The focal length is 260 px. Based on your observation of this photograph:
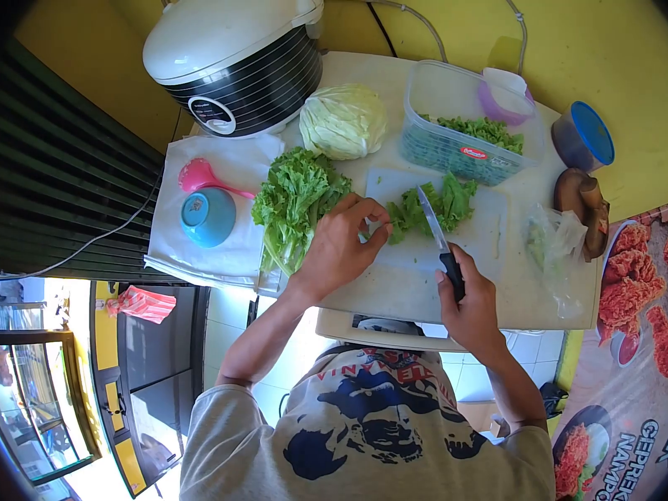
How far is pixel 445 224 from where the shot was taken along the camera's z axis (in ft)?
1.135

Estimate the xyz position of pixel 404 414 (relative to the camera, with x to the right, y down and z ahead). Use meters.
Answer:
(0.072, 0.174, 0.223)

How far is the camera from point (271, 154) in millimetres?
393

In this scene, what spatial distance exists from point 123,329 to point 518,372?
3.868 feet

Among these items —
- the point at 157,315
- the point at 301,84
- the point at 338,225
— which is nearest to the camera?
the point at 338,225

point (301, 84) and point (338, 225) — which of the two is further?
point (301, 84)

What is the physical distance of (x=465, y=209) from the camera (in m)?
0.342

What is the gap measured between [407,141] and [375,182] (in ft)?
0.287

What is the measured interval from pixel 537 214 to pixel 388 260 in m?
0.267

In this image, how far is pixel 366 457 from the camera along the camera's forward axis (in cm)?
16.3

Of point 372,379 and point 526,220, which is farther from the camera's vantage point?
point 526,220

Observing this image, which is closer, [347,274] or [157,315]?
[347,274]

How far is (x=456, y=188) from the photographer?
351 millimetres

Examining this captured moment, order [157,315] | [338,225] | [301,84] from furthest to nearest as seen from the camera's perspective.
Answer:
[157,315], [301,84], [338,225]

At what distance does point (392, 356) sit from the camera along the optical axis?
380 mm

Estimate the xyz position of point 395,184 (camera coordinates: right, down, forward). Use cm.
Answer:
(9.3, -10.1, 37.6)

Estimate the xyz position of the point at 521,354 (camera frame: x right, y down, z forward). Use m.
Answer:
(1.223, 0.697, 1.253)

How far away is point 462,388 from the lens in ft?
4.010

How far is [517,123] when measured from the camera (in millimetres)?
302

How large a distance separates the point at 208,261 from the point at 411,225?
1.067ft

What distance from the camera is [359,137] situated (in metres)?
0.332

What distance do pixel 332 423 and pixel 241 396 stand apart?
0.463 ft

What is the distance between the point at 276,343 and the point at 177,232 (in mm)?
275
